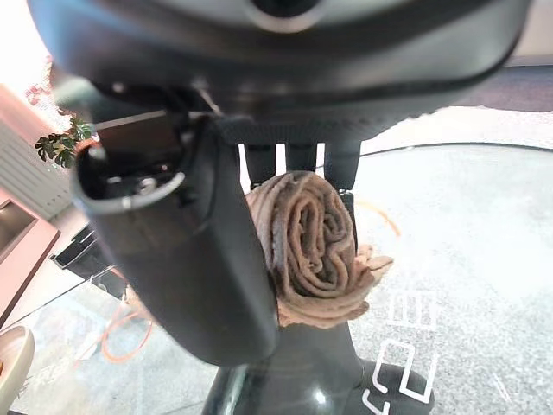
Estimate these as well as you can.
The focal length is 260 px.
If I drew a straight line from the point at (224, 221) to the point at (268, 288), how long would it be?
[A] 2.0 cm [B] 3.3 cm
[B]
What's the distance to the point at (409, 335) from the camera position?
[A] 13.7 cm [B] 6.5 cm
[A]
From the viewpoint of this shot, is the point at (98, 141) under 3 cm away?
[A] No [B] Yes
[A]
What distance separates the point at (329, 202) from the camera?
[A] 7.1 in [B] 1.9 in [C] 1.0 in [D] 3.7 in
[D]
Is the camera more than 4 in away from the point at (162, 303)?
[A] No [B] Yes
[A]
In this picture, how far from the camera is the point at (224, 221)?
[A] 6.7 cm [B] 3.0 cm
[A]
